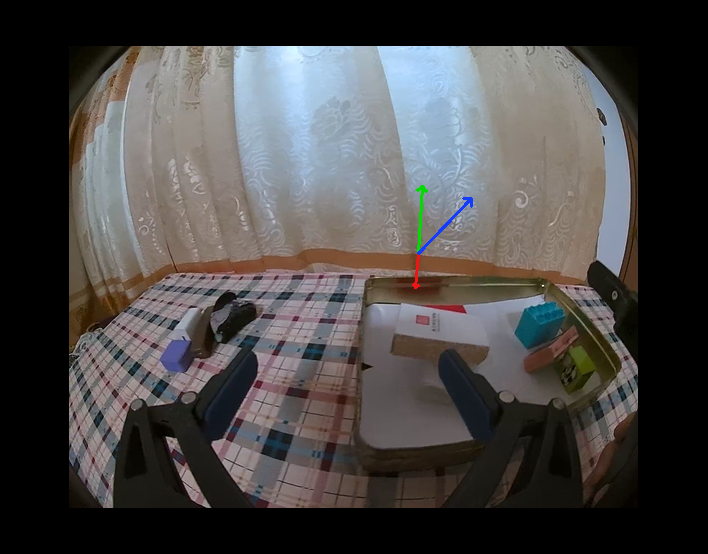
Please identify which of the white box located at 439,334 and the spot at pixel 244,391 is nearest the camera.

The spot at pixel 244,391

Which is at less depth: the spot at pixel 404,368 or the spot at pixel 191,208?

The spot at pixel 404,368

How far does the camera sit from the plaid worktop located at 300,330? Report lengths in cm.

Approx. 25.6 cm

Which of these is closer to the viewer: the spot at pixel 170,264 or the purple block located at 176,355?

The purple block located at 176,355

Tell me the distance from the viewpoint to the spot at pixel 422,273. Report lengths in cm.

Approx. 36.4 cm

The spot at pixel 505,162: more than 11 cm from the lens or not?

Yes

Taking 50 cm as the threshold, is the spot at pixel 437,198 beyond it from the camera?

No

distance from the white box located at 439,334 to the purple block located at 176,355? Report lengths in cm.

Approx. 27.6 cm

